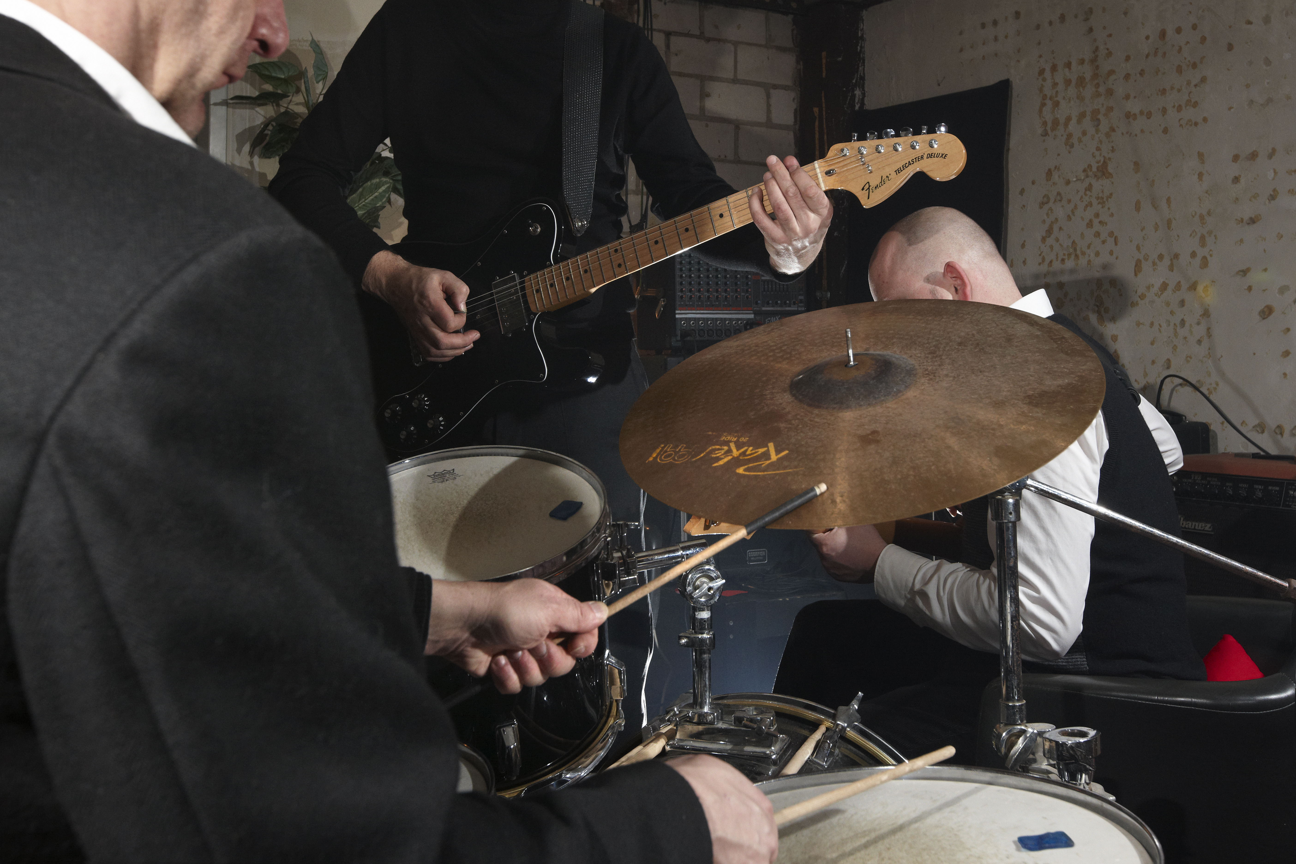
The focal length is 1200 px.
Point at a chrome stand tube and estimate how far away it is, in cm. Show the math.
Position in the image: (1011, 631)
Endpoints: (1006, 486), (1014, 768)
Span in pixels = √((1014 − 1006)² + (768 − 486)²) = 282 px
Actual span ≈ 27.4 cm
Distance = focal length × actual span ÷ span in pixels = 1200 × 27.4 ÷ 282 = 116.6 cm
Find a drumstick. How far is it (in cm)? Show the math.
Position in the image: (677, 571)
Endpoints: (446, 706), (827, 486)
Span in pixels = √((827 − 446)² + (706 − 486)²) = 440 px
Actual span ≈ 36.3 cm
Distance = focal length × actual span ÷ span in pixels = 1200 × 36.3 ÷ 440 = 99.0 cm
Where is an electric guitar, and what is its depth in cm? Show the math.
Position in the image: (553, 281)
Endpoints: (377, 380), (942, 126)
Span in pixels = √((942 − 377)² + (380 − 126)²) = 619 px
Actual span ≈ 86.4 cm
Distance = focal length × actual span ÷ span in pixels = 1200 × 86.4 ÷ 619 = 167.5 cm
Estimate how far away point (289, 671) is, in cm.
61.1
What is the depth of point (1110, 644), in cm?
143.1
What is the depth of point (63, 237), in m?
0.594
